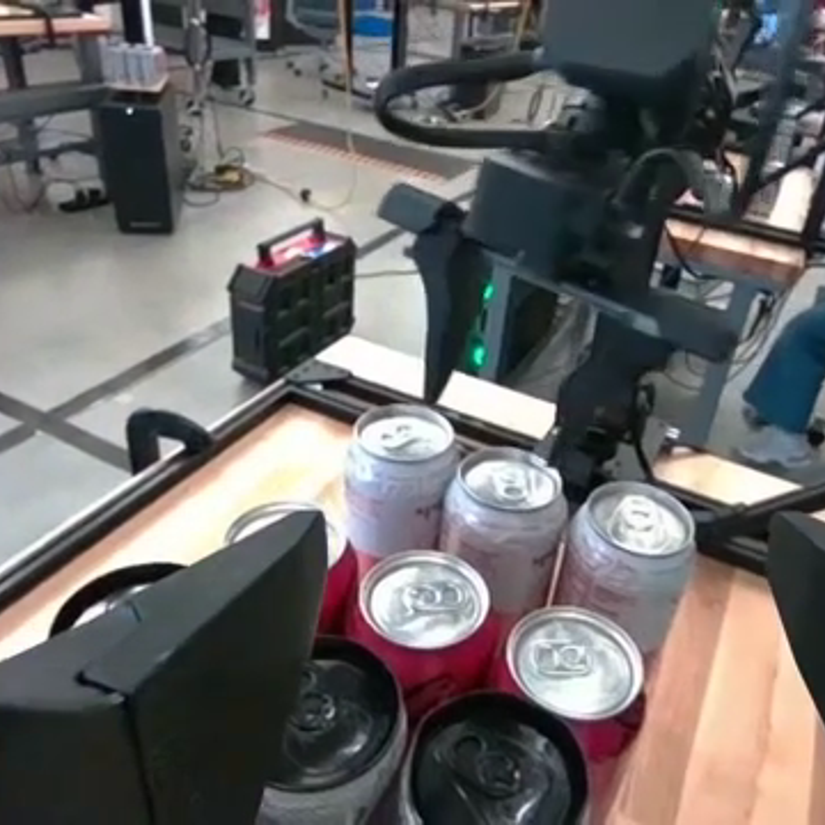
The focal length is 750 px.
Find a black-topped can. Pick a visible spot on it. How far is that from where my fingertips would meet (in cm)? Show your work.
Where the fingertips would meet: at (557, 548), depth ≈ 11.0 cm
Black-topped can: at (496, 759), depth ≈ 21.9 cm
Ahead = object depth - fingertip depth = 21.9 - 11.0 = 10.9 cm
Right of the fingertips ≈ -0.8 cm
Down from the fingertips ≈ 8.2 cm
Total distance = sqrt(ahead^2 + right^2 + down^2) = sqrt(10.9^2 + (-0.8)^2 + 8.2^2) = 13.7 cm
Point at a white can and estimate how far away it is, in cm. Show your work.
Location: (404, 454)
Edge pixels: (344, 490), (445, 490)
Size in the image = 445 - 344 = 101 px
True size ≈ 5.6 cm
Depth = focal length * true size / size in the image = 750 * 5.6 / 101 = 41.6 cm
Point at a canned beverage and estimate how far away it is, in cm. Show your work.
Location: (629, 537)
Edge pixels: (567, 544), (684, 591)
Size in the image = sqrt((684 - 567)^2 + (591 - 544)^2) = 126 px
True size ≈ 6.2 cm
Depth = focal length * true size / size in the image = 750 * 6.2 / 126 = 36.9 cm
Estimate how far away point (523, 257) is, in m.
0.348
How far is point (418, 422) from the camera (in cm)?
42.3
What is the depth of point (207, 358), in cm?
263.9
